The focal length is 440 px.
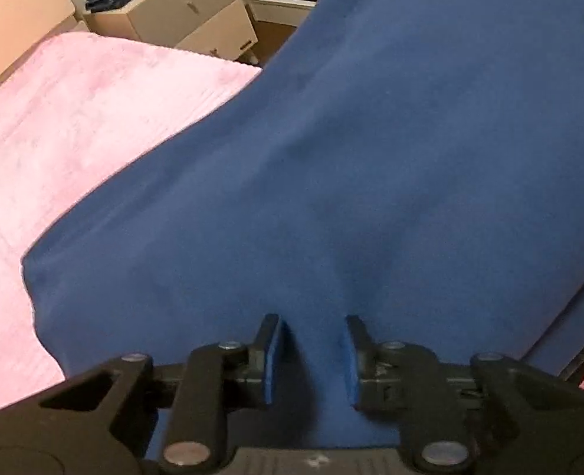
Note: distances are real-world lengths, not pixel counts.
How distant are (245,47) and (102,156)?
98.2 cm

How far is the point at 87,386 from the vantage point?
8.3 cm

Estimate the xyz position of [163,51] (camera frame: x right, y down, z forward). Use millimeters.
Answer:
(-242, -341, 744)

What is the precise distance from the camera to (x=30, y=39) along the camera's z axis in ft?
3.42

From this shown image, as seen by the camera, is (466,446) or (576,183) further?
(576,183)

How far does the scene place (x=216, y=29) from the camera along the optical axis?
1.29 metres

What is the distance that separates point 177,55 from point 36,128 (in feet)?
1.04

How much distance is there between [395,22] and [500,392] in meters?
0.19

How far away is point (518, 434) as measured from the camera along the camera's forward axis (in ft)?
0.20

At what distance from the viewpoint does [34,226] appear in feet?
1.82

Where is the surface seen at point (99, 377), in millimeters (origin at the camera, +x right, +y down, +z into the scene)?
(-42, 31, 86)

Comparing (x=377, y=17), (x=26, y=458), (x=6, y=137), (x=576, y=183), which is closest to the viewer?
(x=26, y=458)

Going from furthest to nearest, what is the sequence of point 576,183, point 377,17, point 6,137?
point 6,137, point 377,17, point 576,183

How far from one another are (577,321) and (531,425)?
0.351 feet

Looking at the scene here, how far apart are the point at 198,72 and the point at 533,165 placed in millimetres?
601

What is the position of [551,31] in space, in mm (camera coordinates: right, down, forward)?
(118, -94, 161)

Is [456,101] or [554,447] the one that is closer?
[554,447]

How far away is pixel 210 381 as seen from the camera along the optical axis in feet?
0.29

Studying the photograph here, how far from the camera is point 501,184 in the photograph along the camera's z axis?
0.15 m

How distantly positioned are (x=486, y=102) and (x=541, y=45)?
0.141 feet

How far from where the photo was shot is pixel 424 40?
0.19 metres

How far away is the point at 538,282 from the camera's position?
134mm

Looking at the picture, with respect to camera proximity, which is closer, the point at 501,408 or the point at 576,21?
the point at 501,408
